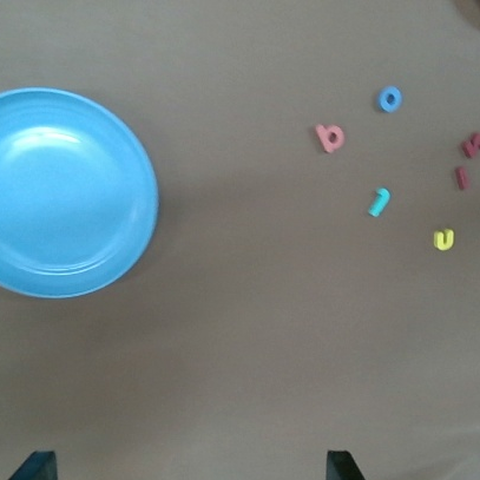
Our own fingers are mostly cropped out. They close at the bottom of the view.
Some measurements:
Input: How should I move — left/right, up/down — so the gripper aims at the blue plate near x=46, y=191? Give it in mm.
Output: Left: 162 mm and up: 131 mm.
Input: how far in front of the tool tip is the blue plate, along the approach
Give it in mm.
Output: Roughly 294 mm.
